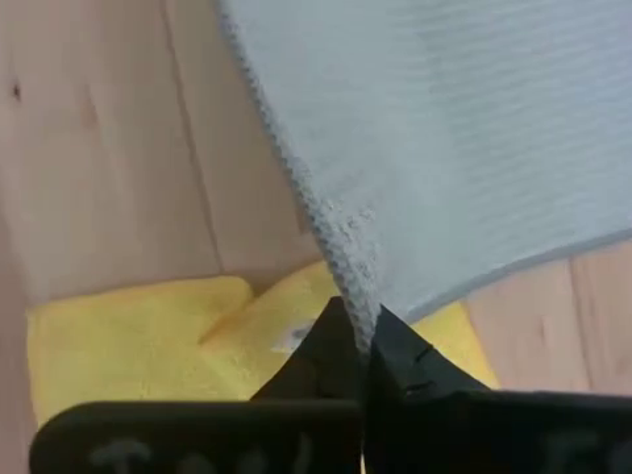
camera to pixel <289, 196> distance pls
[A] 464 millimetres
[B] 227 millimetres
B
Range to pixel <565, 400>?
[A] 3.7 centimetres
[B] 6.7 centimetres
A
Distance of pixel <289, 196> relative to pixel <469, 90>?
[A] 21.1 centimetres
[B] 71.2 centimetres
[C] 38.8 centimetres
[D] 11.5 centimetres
D
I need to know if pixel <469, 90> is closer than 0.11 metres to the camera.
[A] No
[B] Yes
A
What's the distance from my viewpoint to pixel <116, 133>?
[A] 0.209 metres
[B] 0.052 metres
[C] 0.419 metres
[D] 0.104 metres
A
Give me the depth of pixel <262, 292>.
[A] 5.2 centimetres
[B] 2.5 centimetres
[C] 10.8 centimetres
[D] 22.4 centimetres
D
